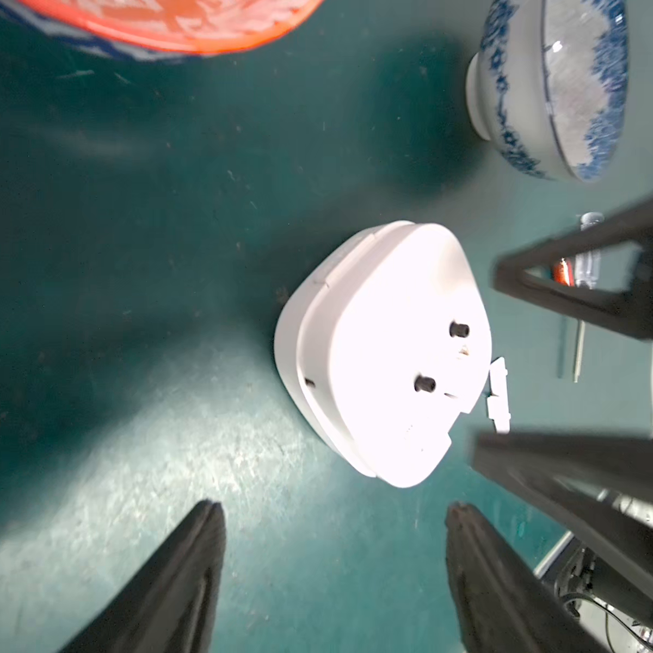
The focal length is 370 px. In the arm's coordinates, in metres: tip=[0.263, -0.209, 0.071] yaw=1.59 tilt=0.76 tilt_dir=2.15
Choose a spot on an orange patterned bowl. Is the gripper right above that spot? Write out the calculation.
Orange patterned bowl: pixel (168, 23)
Spot straight below the gripper: (239, 445)
Offset right in the image ≈ -0.033 m
Offset up in the image ≈ 0.107 m
Image right, in the arm's axes = (cos(yaw), sin(yaw)) = (cos(1.59), sin(1.59)) = (-0.019, 1.000)
Image up, in the arm's axes = (-sin(yaw), cos(yaw)) = (-1.000, -0.019)
Move = offset right × image right + offset up × image up = -0.033 × (-0.019, 1.000) + 0.107 × (-1.000, -0.019) = (-0.106, -0.035) m
Goal = tip + move = (0.263, -0.209) + (-0.106, -0.035) = (0.157, -0.244) m
Length of the move = √((-0.106)² + (-0.035)²) = 0.112 m
Lined up (within 0.02 m)? 0.112 ≥ 0.02, so no
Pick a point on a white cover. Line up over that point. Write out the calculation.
White cover: pixel (498, 394)
Spot straight below the gripper: (239, 445)
Offset right in the image ≈ 0.192 m
Offset up in the image ≈ -0.017 m (as if seen from straight overhead; perspective puts the point's pixel above the landing spot)
Image right, in the arm's axes = (cos(yaw), sin(yaw)) = (cos(1.59), sin(1.59)) = (-0.019, 1.000)
Image up, in the arm's axes = (-sin(yaw), cos(yaw)) = (-1.000, -0.019)
Move = offset right × image right + offset up × image up = 0.192 × (-0.019, 1.000) + (-0.017) × (-1.000, -0.019) = (0.013, 0.192) m
Goal = tip + move = (0.263, -0.209) + (0.013, 0.192) = (0.276, -0.017) m
Length of the move = √(0.013² + 0.192²) = 0.192 m
Lined up before moving (within 0.02 m)? 0.192 ≥ 0.02, so no
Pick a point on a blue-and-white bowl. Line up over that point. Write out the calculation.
Blue-and-white bowl: pixel (548, 86)
Spot straight below the gripper: (239, 445)
Offset right in the image ≈ 0.116 m
Offset up in the image ≈ 0.135 m
Image right, in the arm's axes = (cos(yaw), sin(yaw)) = (cos(1.59), sin(1.59)) = (-0.019, 1.000)
Image up, in the arm's axes = (-sin(yaw), cos(yaw)) = (-1.000, -0.019)
Move = offset right × image right + offset up × image up = 0.116 × (-0.019, 1.000) + 0.135 × (-1.000, -0.019) = (-0.137, 0.113) m
Goal = tip + move = (0.263, -0.209) + (-0.137, 0.113) = (0.126, -0.096) m
Length of the move = √((-0.137)² + 0.113²) = 0.178 m
Lined up before moving (within 0.02 m)? 0.178 ≥ 0.02, so no
